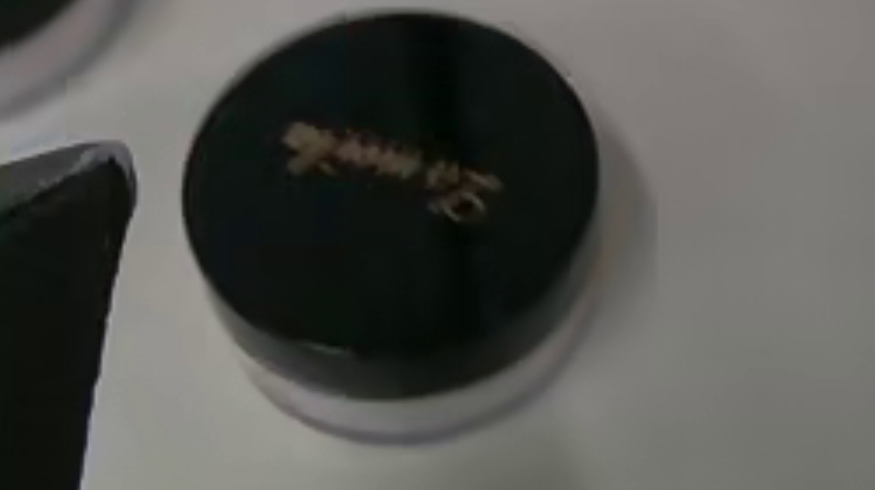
The round black compact at (393, 180): how wide in centimeters? -> Maybe 5.1 centimetres.
Could you estimate how far the round black compact at (393, 180) is from the camera in centimeters? -> Roughly 17.6 centimetres from the viewpoint.
